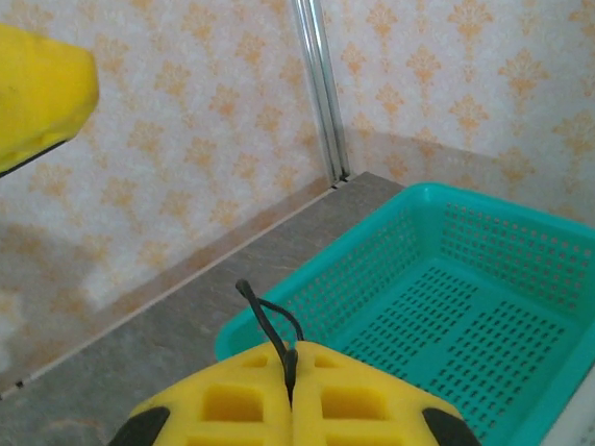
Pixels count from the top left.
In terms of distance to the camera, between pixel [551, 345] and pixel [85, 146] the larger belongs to pixel [85, 146].
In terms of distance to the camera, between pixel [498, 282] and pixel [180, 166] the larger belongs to pixel [180, 166].
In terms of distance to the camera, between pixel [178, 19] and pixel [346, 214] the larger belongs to pixel [346, 214].
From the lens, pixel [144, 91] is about 58.4 centimetres away.
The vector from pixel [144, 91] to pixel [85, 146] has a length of 11.4 centimetres.
